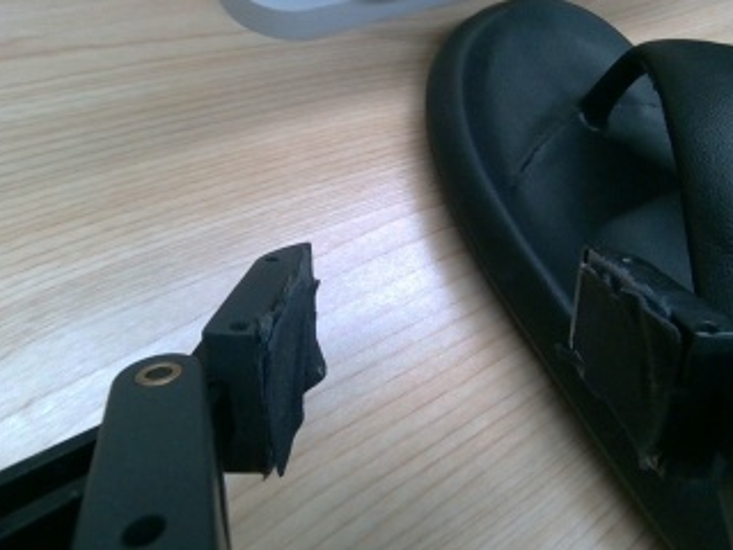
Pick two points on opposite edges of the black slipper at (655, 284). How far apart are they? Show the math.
Actual size: about 14.0 cm
Edge pixels: (655, 44), (655, 521)
Size in pixels = 521 - 44 = 477 px
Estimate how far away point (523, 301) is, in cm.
14.4
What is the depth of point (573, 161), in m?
0.174
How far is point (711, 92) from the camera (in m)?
0.137
